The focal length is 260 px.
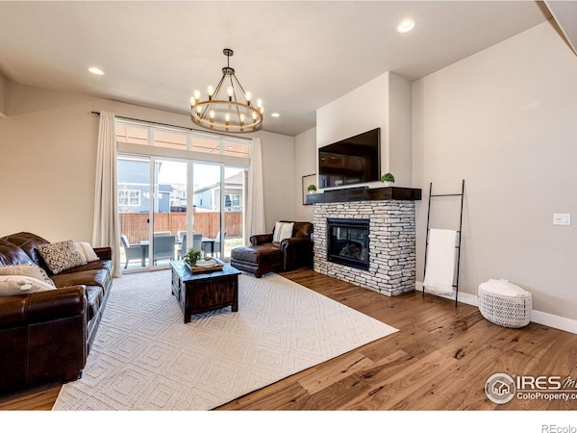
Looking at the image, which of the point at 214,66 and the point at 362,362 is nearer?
the point at 362,362

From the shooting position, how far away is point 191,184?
18.5ft

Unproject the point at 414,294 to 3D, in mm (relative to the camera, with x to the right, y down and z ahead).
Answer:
(1873, 1159, 3727)

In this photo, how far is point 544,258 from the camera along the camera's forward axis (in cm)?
269

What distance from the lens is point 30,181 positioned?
4.34 metres

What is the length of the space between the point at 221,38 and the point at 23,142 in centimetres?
387

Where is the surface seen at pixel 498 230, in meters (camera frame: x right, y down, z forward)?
(2.56, 0.17, 3.05)

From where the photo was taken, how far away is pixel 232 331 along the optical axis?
2628mm

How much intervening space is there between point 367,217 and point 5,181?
581cm

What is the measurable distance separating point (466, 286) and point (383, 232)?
1268 mm

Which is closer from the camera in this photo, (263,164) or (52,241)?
(52,241)

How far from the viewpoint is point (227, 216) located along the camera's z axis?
614cm

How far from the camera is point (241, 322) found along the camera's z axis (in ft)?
9.25

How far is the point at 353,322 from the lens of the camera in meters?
2.78

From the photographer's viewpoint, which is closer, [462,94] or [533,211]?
[533,211]

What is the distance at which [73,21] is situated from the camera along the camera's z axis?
282cm

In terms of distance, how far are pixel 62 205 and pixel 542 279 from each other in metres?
7.00

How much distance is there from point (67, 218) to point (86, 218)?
249mm

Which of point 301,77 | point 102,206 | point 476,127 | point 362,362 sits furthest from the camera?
point 102,206

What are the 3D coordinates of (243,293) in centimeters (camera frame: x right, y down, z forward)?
(-65, 114, 377)

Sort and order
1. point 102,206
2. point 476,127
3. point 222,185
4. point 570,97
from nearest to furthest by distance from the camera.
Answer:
point 570,97 → point 476,127 → point 102,206 → point 222,185

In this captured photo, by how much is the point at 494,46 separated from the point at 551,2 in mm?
1406

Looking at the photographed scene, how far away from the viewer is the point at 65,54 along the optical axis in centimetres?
342
